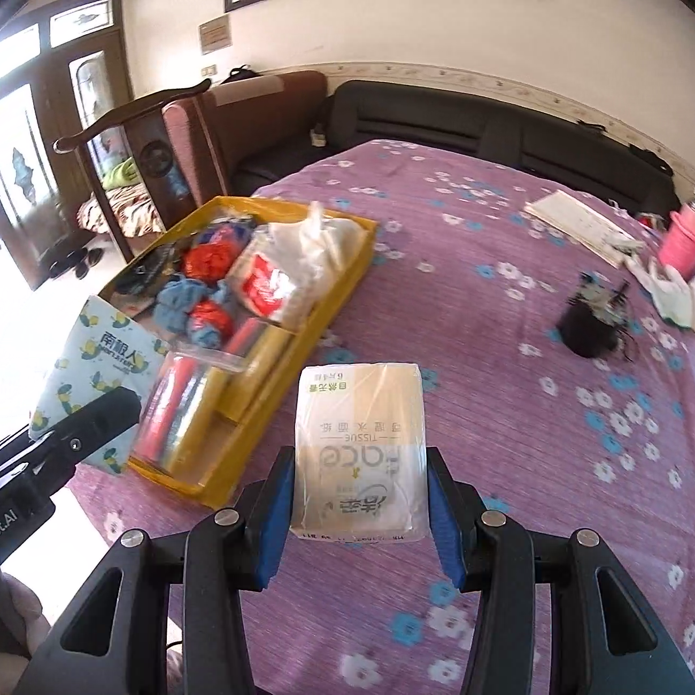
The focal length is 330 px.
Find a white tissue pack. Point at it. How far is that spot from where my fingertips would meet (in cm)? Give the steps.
Where the fingertips would meet: pixel (359, 459), depth ≈ 12.9 cm
White tissue pack: pixel (360, 488), depth ≈ 10.2 cm
Ahead = object depth - fingertip depth = 10.2 - 12.9 = -2.7 cm
Right of the fingertips ≈ 0.0 cm
Down from the fingertips ≈ 0.2 cm
Distance = sqrt(ahead^2 + right^2 + down^2) = sqrt((-2.7)^2 + 0.0^2 + 0.2^2) = 2.7 cm
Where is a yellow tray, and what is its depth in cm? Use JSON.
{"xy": [217, 486], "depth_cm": 17.6}
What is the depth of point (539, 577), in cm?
6.1
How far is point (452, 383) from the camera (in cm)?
25.7
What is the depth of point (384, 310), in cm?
30.6
